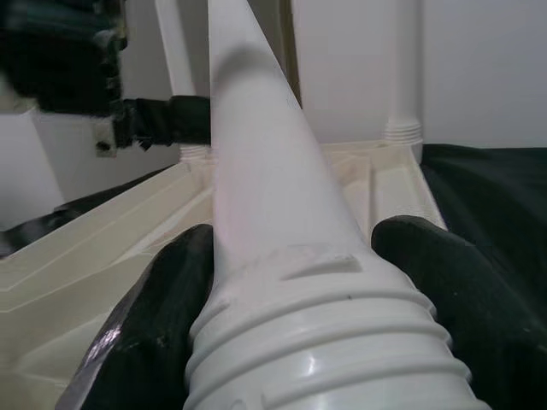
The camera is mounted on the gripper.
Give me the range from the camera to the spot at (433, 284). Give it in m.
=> 0.068
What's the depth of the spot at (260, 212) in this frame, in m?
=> 0.076
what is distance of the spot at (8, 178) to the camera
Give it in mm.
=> 842
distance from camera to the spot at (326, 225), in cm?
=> 7.4
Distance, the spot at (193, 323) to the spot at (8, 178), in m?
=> 1.010
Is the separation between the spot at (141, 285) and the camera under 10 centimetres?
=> Yes
